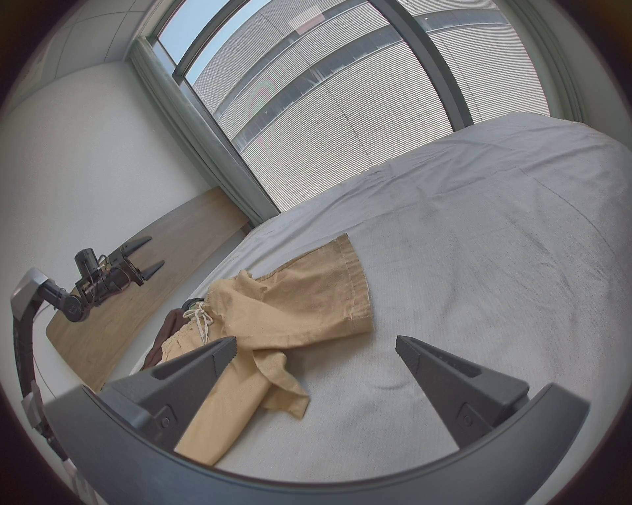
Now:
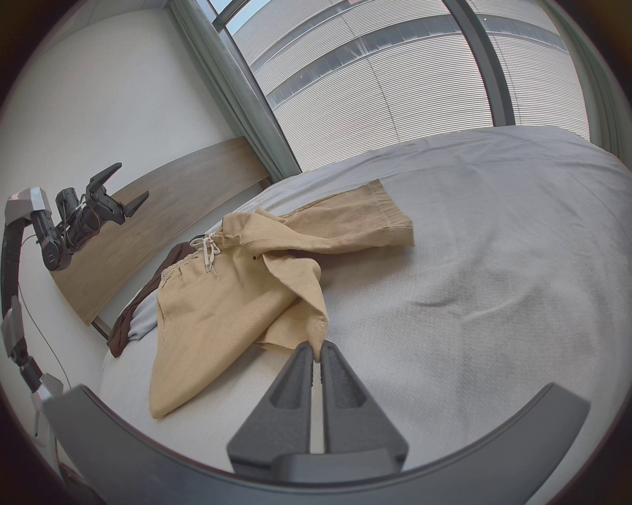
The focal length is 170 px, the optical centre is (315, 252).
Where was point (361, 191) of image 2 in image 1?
[331, 248]
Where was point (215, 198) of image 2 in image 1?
[200, 253]
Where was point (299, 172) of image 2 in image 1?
[277, 212]
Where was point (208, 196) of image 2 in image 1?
[193, 252]
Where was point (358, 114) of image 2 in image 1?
[322, 148]
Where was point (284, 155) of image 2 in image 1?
[259, 199]
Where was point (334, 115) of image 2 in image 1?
[300, 153]
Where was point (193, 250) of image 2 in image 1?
[187, 320]
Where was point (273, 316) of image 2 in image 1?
[267, 400]
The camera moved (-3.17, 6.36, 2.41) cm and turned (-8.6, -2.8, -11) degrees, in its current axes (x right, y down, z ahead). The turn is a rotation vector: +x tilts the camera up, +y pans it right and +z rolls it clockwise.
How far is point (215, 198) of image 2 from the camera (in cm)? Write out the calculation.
Same point in image 1: (200, 253)
Lens distortion: too large to triangulate
Depth ~ 95.0 cm
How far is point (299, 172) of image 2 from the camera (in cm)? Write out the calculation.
Same point in image 1: (277, 212)
Lens distortion: small
Corrected for the turn = (277, 212) rotated by (8.6, 2.8, 11) degrees = (295, 178)
Disparity in y = 178 - 172 = 6 px, too small to triangulate
Depth ~ 119.4 cm
